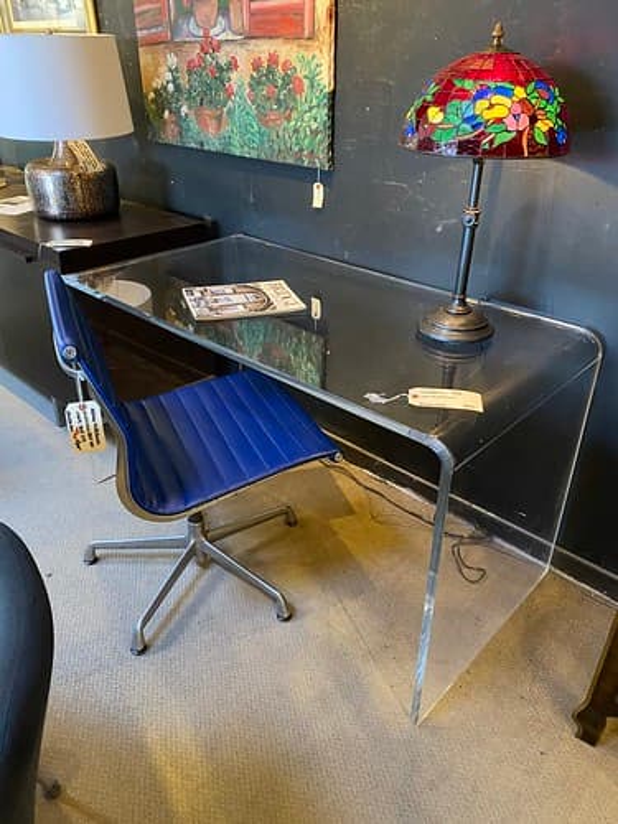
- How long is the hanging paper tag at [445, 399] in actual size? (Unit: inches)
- around 5.4 inches
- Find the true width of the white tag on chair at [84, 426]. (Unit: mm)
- Around 69 millimeters across.
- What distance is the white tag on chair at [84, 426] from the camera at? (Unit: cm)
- That's 194.2 centimeters.
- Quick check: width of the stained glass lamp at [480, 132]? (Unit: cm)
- Approximately 29.9 centimeters.
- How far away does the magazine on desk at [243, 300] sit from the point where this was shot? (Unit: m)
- Roughly 2.131 meters.
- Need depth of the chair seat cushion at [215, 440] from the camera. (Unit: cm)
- The depth is 200.9 centimeters.
